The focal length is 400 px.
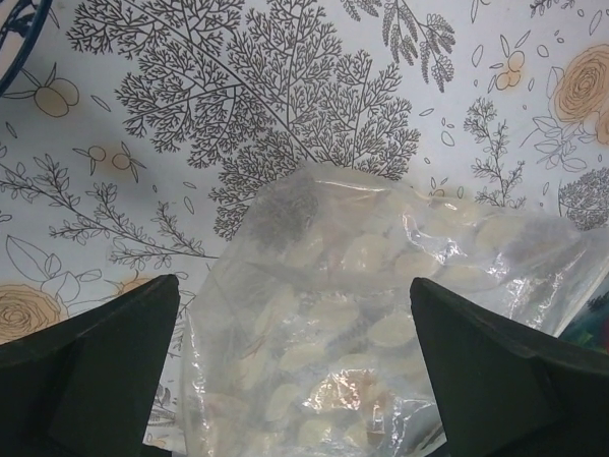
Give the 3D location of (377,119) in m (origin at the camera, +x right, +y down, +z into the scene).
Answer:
(0.033, -0.049, 0.181)

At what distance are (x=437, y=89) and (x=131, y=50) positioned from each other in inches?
5.05

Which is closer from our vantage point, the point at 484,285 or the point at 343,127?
the point at 343,127

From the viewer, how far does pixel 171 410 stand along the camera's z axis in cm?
24.4

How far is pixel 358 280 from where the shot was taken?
23.0cm

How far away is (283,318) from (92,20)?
0.163m

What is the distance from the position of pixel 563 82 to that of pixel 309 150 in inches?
5.34

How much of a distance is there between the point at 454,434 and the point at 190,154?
0.445 feet

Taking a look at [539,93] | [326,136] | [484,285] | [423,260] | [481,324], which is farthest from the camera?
[484,285]

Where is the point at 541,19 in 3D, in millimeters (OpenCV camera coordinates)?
(106, -93, 180)

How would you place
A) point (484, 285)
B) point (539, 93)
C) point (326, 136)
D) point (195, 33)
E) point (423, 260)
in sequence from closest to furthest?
1. point (195, 33)
2. point (326, 136)
3. point (539, 93)
4. point (423, 260)
5. point (484, 285)

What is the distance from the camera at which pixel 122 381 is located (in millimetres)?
102

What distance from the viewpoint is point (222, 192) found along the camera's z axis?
0.580 feet

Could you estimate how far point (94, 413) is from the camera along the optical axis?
88mm

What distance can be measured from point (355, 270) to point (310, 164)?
0.073 metres

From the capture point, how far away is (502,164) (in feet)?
0.719

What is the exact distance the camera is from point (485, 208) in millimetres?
233

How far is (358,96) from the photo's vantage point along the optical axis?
17.3cm

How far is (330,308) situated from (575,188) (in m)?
0.170

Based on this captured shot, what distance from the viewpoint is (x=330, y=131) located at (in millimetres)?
178

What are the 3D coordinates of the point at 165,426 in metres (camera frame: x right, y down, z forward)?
(-0.090, 0.128, 0.251)

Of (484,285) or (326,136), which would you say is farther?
(484,285)

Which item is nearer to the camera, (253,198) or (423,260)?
(253,198)
